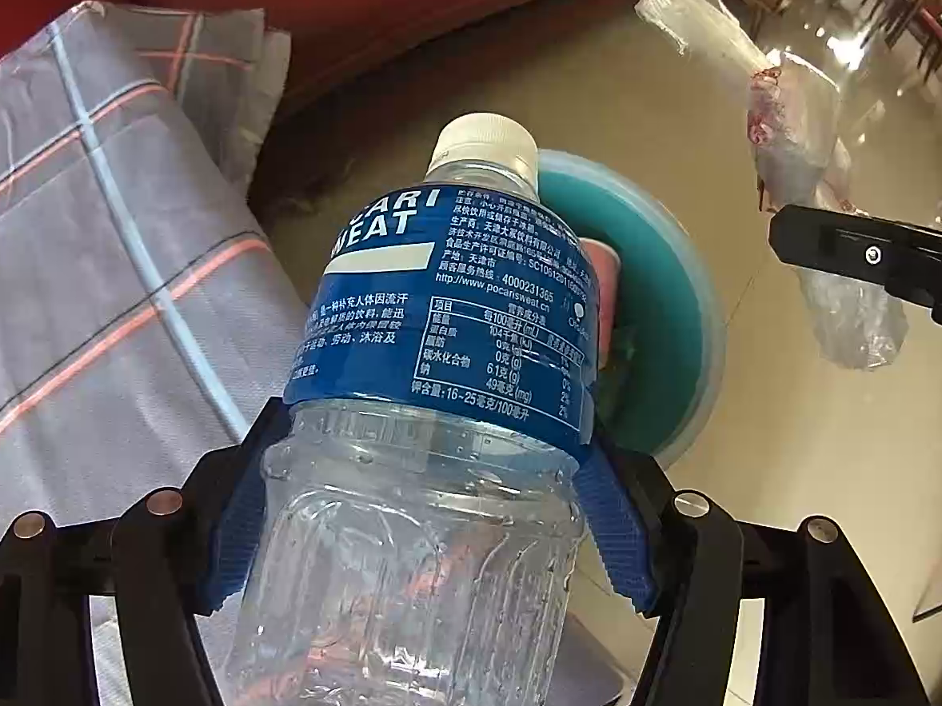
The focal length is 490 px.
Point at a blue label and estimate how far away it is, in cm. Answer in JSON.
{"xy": [454, 297], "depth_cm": 8.8}
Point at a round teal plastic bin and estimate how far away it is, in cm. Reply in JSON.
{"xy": [668, 301], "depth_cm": 33.2}
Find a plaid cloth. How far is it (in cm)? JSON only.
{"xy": [45, 308], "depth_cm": 19.1}
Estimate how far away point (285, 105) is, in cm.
47.5
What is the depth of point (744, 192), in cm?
94.0
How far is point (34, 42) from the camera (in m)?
0.303
